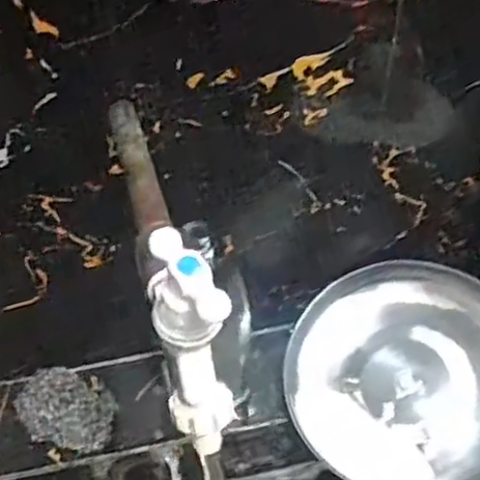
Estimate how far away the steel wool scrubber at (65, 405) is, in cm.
67.8
